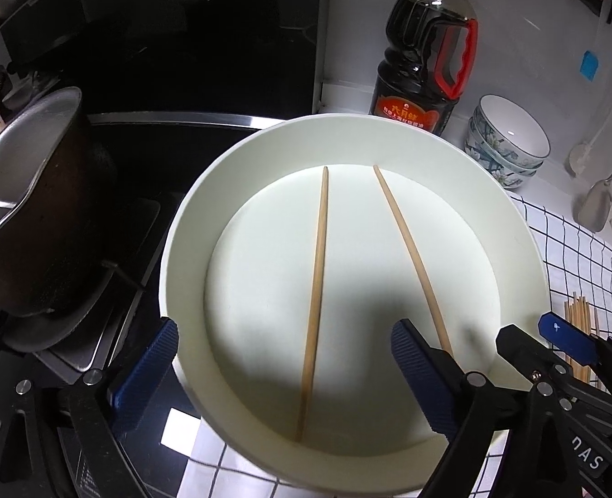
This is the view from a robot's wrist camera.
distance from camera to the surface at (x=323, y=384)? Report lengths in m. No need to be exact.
0.18 m
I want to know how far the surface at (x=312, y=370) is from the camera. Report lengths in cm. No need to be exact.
18 cm
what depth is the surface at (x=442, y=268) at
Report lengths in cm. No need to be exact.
23 cm
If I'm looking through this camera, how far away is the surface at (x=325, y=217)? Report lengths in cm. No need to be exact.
24 cm
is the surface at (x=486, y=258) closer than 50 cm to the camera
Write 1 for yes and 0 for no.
1
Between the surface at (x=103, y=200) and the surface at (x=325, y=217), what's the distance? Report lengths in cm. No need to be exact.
19 cm
